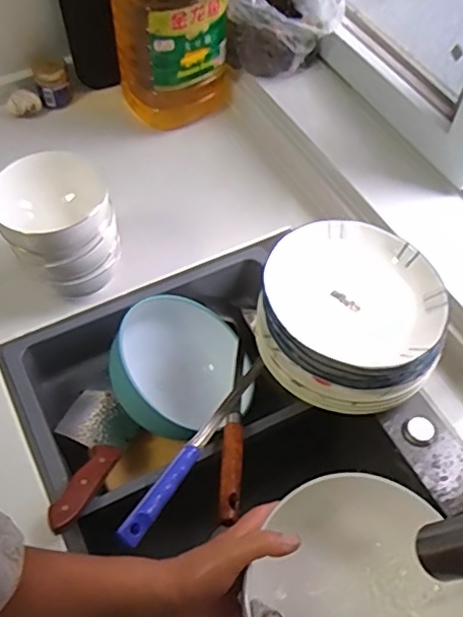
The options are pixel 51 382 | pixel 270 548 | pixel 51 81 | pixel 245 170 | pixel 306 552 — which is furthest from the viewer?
pixel 245 170

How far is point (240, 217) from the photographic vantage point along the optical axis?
1.13 m

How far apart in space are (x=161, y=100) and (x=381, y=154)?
36.3 centimetres

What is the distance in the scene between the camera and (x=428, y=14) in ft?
2.56

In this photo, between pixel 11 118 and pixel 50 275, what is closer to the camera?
pixel 50 275

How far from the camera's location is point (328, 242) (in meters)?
0.69

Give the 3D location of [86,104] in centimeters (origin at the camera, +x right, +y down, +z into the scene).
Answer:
(-24.6, -34.6, 100.9)

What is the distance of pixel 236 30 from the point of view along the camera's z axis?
91.5 cm

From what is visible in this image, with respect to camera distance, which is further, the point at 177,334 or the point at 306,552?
the point at 177,334

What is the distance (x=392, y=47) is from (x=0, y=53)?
65.0cm

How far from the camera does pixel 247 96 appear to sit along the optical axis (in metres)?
0.99

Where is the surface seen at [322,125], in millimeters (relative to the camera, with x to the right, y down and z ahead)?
(154, -312, 1043)

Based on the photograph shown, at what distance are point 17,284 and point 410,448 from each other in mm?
581

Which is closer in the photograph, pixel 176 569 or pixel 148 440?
pixel 176 569

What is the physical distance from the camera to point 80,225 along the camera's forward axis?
630 mm

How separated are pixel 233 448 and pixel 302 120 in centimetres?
63.3

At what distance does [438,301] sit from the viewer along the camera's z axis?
660mm

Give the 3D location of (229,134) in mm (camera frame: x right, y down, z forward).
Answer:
(-4, -297, 1033)

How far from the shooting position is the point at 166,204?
108.4 centimetres

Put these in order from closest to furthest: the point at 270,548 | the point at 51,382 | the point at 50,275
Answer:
the point at 270,548
the point at 50,275
the point at 51,382

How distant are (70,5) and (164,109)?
0.739 ft

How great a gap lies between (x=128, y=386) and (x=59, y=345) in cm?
15.4

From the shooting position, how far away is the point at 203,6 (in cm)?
83.8
